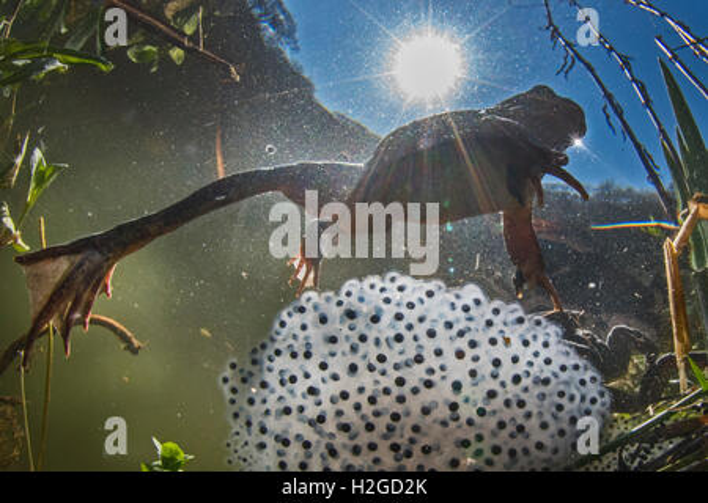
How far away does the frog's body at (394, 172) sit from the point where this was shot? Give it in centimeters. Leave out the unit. 10.6
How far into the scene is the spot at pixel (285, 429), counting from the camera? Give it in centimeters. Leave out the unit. 7.3
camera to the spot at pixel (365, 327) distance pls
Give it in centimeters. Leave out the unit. 7.5
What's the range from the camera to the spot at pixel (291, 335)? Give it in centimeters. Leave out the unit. 7.9
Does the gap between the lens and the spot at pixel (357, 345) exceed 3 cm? Yes.
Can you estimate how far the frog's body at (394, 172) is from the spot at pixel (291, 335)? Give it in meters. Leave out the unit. 0.051
